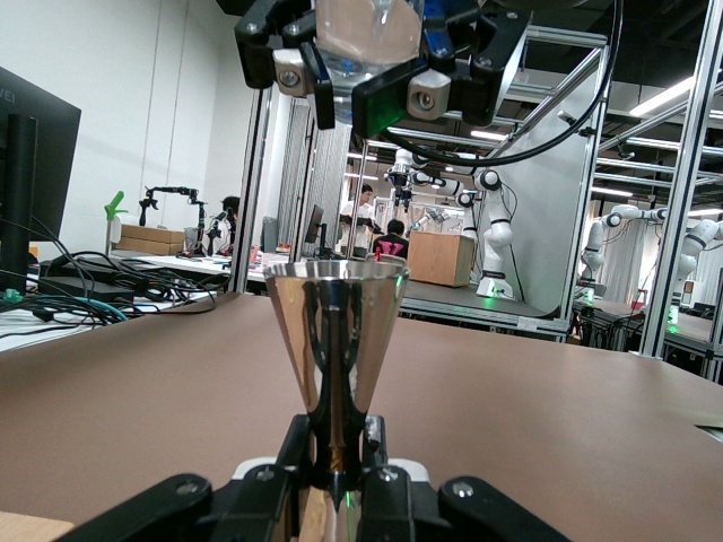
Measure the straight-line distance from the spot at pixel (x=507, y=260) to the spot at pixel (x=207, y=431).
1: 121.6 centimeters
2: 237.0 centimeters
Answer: 2
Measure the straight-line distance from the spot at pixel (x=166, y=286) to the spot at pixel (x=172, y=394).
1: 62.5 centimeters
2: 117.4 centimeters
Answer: 1
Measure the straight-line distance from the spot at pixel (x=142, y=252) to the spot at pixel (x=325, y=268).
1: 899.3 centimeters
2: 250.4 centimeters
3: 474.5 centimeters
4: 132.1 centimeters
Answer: 2
